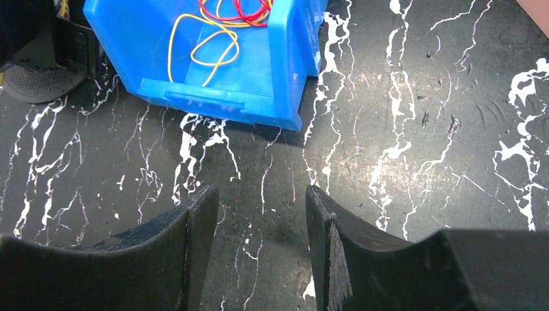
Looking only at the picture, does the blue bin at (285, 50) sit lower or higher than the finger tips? higher
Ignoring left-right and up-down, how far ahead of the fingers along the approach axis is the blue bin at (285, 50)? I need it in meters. about 0.069 m
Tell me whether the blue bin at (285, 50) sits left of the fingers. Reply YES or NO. NO
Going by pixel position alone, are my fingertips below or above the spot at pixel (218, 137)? below
